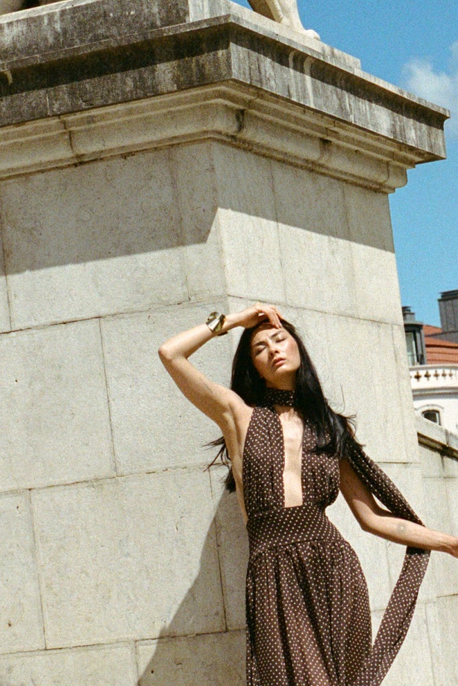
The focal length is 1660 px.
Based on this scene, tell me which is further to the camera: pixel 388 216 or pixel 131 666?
pixel 388 216

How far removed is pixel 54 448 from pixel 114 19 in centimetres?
140

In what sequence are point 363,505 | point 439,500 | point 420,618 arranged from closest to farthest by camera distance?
point 363,505
point 420,618
point 439,500

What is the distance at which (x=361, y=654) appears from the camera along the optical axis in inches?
192

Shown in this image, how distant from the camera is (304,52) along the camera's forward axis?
563 centimetres

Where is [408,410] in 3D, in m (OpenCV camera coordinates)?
(0.68, 0.26, 6.29)

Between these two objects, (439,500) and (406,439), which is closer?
(406,439)

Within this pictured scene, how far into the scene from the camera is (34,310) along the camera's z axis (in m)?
5.49

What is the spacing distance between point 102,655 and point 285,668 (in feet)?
2.55

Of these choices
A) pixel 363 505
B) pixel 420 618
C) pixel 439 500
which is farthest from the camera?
pixel 439 500

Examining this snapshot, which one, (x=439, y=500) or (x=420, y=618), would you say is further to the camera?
(x=439, y=500)

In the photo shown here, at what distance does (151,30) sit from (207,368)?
108cm

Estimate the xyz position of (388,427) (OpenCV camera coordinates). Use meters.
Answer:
(0.60, 0.31, 6.15)

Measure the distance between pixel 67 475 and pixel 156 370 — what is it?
0.46 metres

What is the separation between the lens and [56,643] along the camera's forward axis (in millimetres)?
5372

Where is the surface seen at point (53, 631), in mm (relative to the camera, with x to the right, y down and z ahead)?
(-570, 937, 5381)

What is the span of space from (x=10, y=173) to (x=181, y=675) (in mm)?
1743

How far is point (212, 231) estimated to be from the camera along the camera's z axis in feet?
17.2

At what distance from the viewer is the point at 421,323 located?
71.4m

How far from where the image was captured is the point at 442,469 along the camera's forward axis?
7.77m

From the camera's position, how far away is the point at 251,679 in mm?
4806

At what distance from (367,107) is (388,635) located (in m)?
2.15

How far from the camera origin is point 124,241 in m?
5.37
